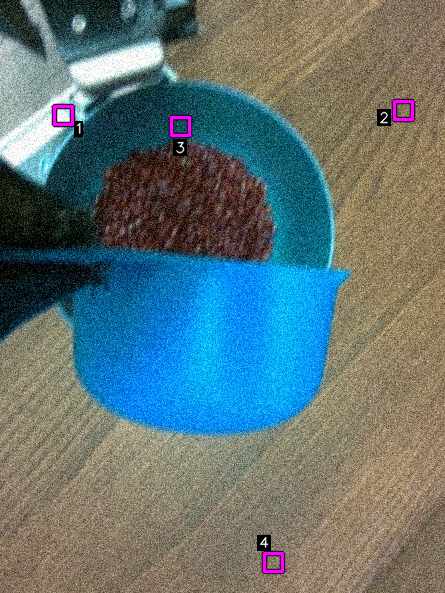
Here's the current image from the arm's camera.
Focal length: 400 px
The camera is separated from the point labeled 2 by thirty-four centimetres.
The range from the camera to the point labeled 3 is twenty-five centimetres.
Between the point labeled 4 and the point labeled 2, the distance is forty-one centimetres.
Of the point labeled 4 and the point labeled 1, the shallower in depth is the point labeled 1.
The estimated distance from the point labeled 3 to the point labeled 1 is ten centimetres.
